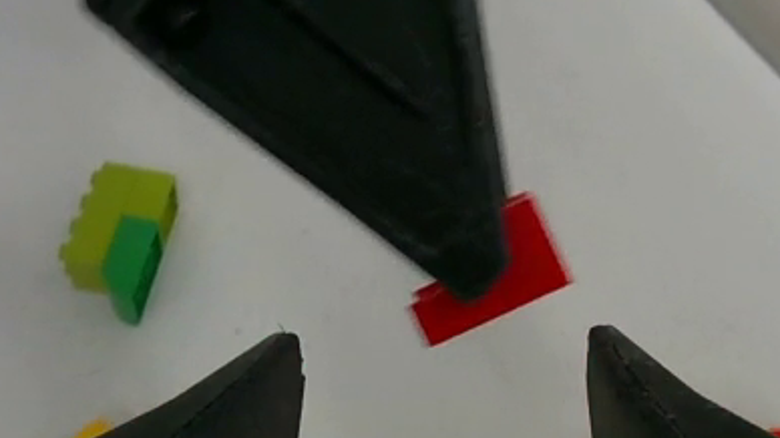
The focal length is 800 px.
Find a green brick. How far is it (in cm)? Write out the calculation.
Location: (131, 264)
Edges: (116, 310), (145, 220)
Apparent size = √((145 − 116)² + (310 − 220)²) = 95 px
Physical size ≈ 4.9 cm
Distance from the camera = focal length × physical size / apparent size = 800 × 4.9 / 95 = 41.3 cm
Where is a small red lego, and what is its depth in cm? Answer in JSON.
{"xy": [537, 274], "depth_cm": 15.9}
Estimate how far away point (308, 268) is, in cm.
45.4
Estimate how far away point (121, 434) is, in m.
0.096
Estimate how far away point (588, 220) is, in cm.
52.1
